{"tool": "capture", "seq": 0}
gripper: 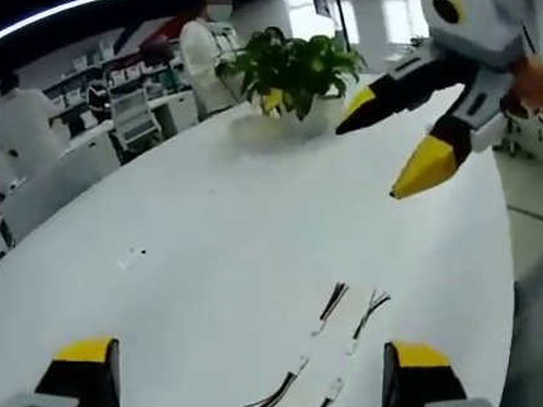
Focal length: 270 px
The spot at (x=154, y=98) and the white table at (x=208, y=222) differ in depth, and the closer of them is the white table at (x=208, y=222).
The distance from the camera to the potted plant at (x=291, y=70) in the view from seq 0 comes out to 0.64 meters.
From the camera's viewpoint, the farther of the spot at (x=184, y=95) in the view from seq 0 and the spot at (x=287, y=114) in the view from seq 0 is the spot at (x=184, y=95) in the view from seq 0.
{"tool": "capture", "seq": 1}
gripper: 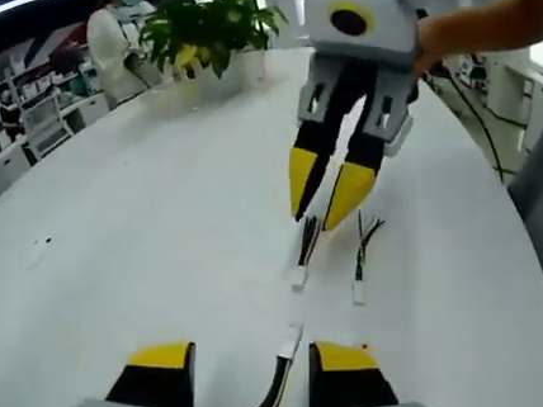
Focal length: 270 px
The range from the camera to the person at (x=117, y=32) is 1.10 meters.
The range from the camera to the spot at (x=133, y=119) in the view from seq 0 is 2.84 meters.
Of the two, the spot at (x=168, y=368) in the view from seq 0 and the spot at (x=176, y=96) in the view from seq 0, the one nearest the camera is the spot at (x=168, y=368) in the view from seq 0.
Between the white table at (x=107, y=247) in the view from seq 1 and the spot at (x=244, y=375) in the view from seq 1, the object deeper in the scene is the white table at (x=107, y=247) in the view from seq 1.
